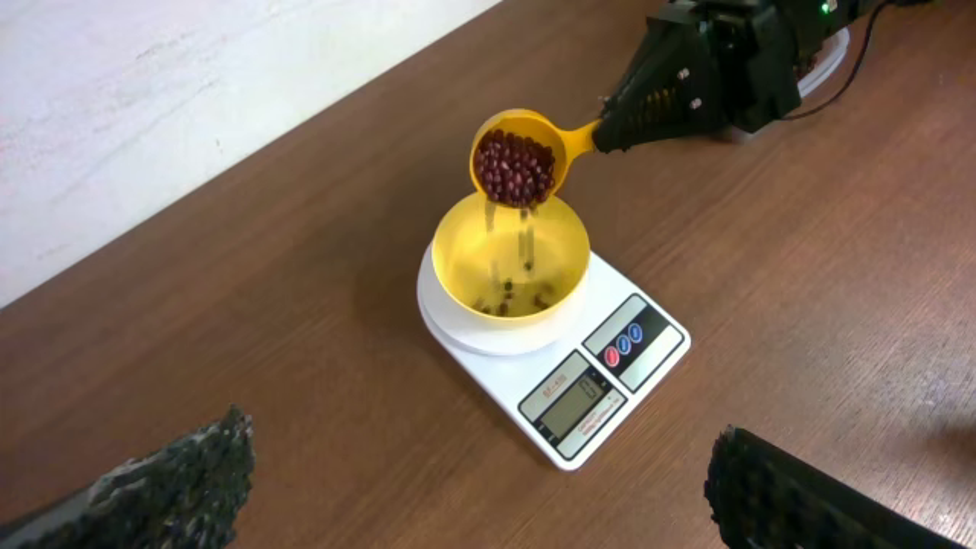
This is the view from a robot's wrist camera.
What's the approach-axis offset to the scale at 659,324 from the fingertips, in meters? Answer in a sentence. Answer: Along the tool axis, the scale at 659,324 sits beyond the tool tip by 0.279 meters.
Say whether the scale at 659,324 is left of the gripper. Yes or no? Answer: no
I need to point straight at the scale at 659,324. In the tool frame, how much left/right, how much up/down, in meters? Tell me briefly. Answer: Go 0.140 meters to the right and 0.144 meters down.
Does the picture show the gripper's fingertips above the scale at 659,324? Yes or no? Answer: No.
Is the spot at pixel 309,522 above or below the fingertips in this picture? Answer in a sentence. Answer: In the picture, the spot at pixel 309,522 is below the fingertips.
